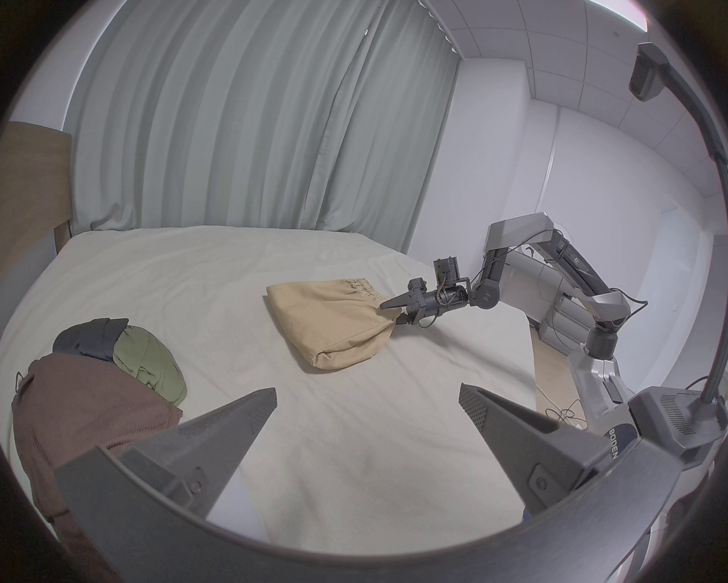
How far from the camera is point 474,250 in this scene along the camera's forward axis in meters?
1.94

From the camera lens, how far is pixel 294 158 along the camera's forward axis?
1.04 meters

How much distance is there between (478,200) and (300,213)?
1.78 metres

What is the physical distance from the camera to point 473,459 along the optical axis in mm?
210

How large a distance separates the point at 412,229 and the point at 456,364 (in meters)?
2.01

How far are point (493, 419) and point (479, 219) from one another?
90.04 inches

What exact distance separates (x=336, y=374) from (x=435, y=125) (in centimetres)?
241.7

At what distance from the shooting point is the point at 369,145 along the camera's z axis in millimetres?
1300

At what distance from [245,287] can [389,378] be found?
402 mm

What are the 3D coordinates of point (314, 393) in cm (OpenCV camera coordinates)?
(-7.3, 14.9, 26.7)

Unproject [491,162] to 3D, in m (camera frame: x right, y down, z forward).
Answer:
(1.340, -1.363, 1.605)

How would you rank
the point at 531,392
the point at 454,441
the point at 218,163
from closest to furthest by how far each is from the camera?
the point at 454,441 < the point at 531,392 < the point at 218,163

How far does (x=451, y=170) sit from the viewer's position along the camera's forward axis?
1.83 m

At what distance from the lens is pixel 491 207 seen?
1762mm

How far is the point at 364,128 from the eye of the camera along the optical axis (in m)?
1.19

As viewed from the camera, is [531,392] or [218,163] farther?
[218,163]

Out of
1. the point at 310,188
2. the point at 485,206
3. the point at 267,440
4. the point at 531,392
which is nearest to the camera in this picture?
the point at 267,440

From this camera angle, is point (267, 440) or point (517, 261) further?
point (517, 261)

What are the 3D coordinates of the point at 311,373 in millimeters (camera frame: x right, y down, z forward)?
(-84, 130, 297)

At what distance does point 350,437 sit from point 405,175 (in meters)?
2.04

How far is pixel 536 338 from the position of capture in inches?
70.89

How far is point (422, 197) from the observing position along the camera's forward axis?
2027 millimetres

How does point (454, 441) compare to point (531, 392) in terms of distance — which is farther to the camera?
point (531, 392)
